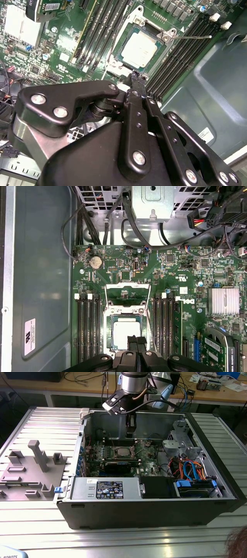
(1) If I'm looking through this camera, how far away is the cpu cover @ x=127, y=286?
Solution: Roughly 252mm
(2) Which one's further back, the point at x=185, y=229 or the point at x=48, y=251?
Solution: The point at x=185, y=229
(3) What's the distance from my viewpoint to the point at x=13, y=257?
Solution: Roughly 106mm
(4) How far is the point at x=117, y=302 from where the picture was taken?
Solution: Roughly 252mm
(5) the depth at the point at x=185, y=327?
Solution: Roughly 251mm
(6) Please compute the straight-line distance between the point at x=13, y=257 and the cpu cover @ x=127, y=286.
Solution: Roughly 170mm
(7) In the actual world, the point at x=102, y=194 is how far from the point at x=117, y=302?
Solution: Roughly 163mm
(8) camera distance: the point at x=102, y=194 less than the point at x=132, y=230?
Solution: Yes
